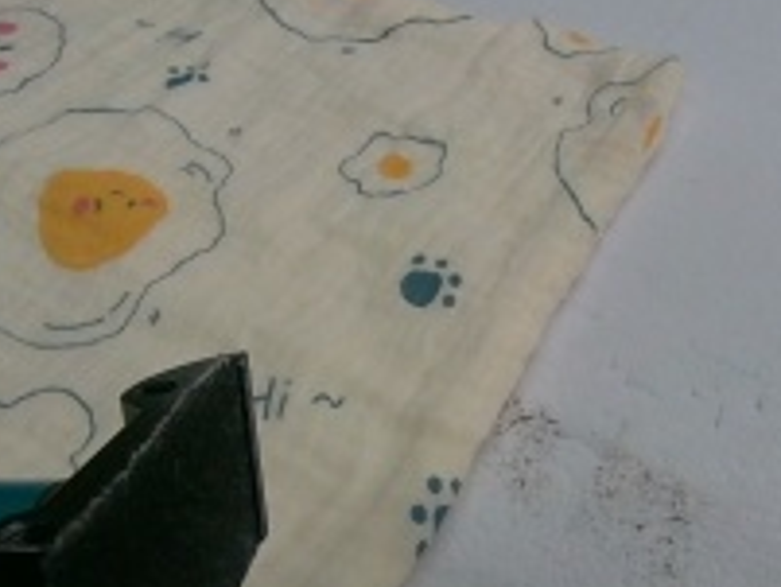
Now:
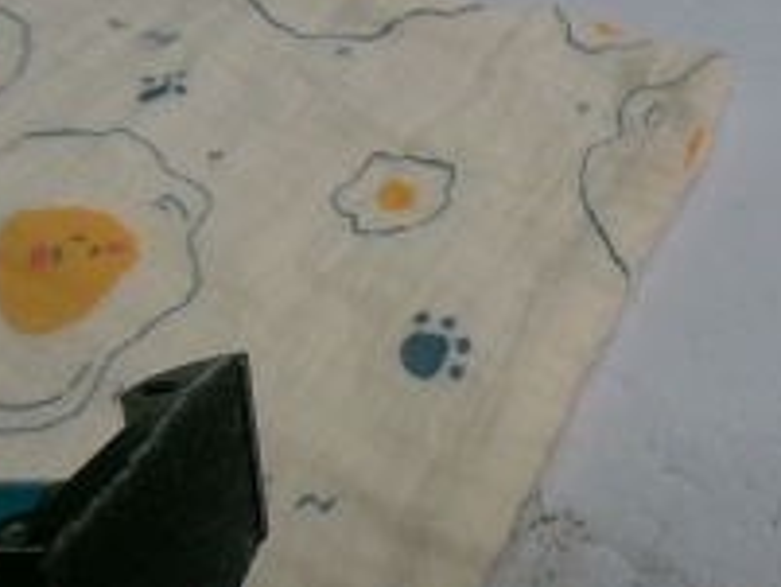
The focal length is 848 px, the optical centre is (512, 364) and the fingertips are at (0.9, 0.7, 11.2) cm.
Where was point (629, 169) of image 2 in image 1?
[597, 148]
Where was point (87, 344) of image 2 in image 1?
[126, 277]
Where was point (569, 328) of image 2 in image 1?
[545, 269]
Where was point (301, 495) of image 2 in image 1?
[315, 393]
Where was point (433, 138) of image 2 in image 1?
[427, 121]
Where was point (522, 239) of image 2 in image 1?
[505, 201]
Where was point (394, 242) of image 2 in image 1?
[394, 202]
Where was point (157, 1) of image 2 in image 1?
[180, 6]
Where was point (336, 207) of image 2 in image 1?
[342, 174]
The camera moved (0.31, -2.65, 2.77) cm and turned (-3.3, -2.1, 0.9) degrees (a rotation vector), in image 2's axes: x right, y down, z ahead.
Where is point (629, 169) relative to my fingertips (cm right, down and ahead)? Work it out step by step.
In image 1: (597, 148)
Lens distortion: small
With the camera's turn undone = (597, 148) rotated by (3.3, 2.1, -0.9) degrees = (626, 92)
Parallax in y = 92 − 169 = -77 px
Pixels from centre = 92 − 364 = -272 px
Depth = (focal length × move down − pixels from centre × move ahead) / parallax = (848 × (-2.65) − (-272) × 2.77) / (-77) = (-2247.2 − (-753.44)) / (-77) = -1493.76 / (-77) = 19.4 cm
Right of the camera = (x − centre x) × depth / focal length = (629 − 512) × 19.4 / 848 = 2.7 cm
Down from the camera = (y − centre y) × depth / focal length = (169 − 364) × 19.4 / 848 = -4.5 cm
From the fingertips = (right, down, depth) − fingertips = (2.7, -4.5, 19.4) − (0.9, 0.7, 11.2) = (1.8, -5.2, 8.2) cm
Between the fingers? no
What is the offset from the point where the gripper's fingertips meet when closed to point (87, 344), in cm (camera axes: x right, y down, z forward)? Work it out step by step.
In image 1: (126, 277)
Lens distortion: small
With the camera's turn undone = (126, 277) rotated by (3.3, 2.1, -0.9) degrees = (159, 235)
Parallax in y = 235 − 344 = -109 px
Pixels from centre = 235 − 364 = -129 px
Depth = (focal length × move down − pixels from centre × move ahead) / parallax = (848 × (-2.65) − (-129) × 2.77) / (-109) = (-2247.2 − (-357.33)) / (-109) = -1889.87 / (-109) = 17.3 cm
Right of the camera = (x − centre x) × depth / focal length = (87 − 512) × 17.3 / 848 = -8.7 cm
Down from the camera = (y − centre y) × depth / focal length = (344 − 364) × 17.3 / 848 = -0.4 cm
From the fingertips = (right, down, depth) − fingertips = (-8.7, -0.4, 17.3) − (0.9, 0.7, 11.2) = (-9.6, -1.1, 6.1) cm
Between the fingers? no
